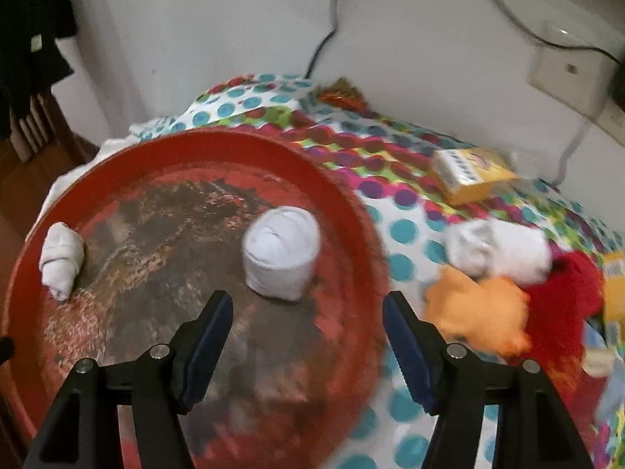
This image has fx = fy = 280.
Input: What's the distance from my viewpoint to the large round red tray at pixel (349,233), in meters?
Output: The camera is 0.200 meters from the large round red tray at pixel (349,233).
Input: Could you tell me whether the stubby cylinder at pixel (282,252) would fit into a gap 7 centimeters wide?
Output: yes
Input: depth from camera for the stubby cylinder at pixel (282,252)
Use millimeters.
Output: It's roughly 161 millimeters from the lens.
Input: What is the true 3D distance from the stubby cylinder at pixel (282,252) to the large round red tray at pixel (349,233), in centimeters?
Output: I get 6.0 centimeters.
